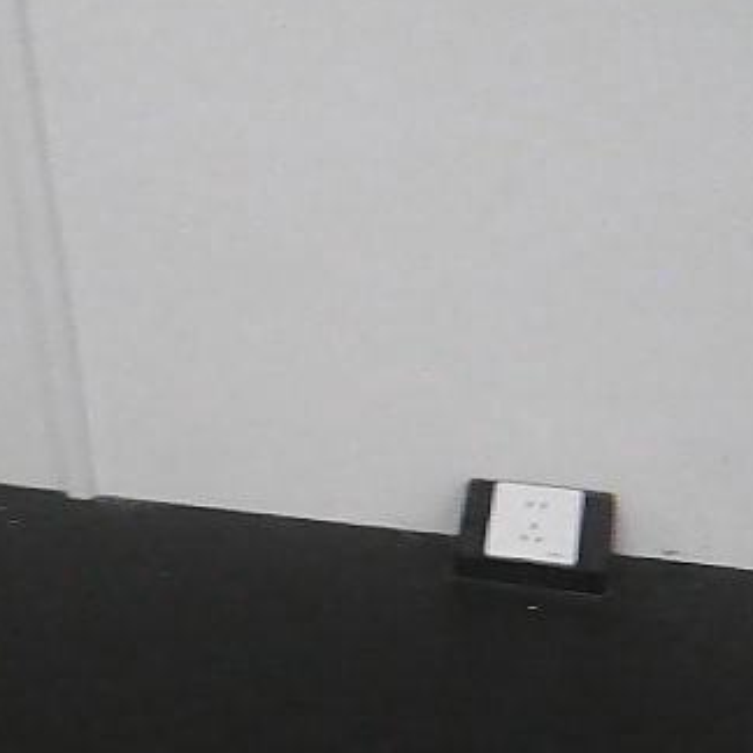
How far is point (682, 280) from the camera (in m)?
1.010
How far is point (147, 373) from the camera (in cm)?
113.0
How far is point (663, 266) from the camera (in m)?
1.008
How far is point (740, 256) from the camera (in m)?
0.997
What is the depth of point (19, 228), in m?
1.099
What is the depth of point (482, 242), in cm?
102.4
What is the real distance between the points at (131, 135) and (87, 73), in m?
0.065
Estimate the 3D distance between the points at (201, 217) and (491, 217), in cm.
27.4
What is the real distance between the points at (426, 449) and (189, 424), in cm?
24.5
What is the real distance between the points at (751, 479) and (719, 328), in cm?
15.1
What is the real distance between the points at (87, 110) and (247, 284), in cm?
21.0
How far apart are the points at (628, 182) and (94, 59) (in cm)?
49.5
